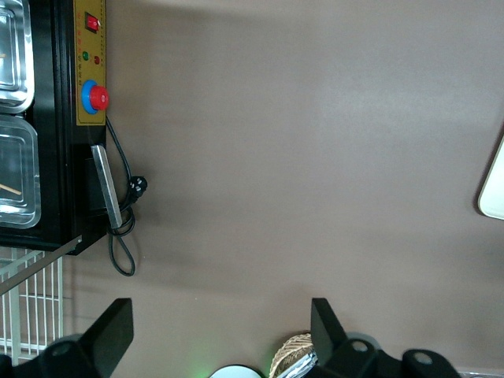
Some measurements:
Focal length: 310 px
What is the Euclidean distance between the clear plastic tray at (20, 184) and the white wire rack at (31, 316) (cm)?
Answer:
39.7
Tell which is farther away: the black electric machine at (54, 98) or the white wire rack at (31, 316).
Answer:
white wire rack
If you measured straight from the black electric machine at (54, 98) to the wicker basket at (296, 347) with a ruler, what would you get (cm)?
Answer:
63.9
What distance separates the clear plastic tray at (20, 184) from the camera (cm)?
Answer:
47.8
